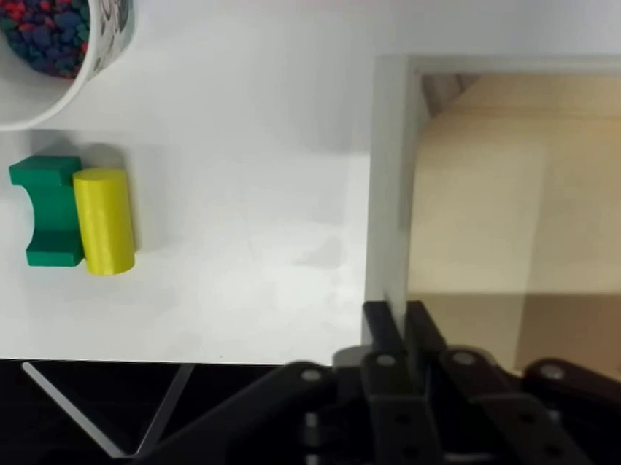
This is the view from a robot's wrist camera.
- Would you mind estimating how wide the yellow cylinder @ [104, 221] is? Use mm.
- Probably around 30 mm.
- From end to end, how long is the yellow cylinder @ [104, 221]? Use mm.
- 64 mm, roughly.
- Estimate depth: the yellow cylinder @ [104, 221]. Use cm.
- About 31.0 cm from the camera.
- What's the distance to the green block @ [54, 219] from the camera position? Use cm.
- I'd say 32.3 cm.
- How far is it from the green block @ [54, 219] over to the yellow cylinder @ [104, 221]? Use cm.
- approx 3.8 cm
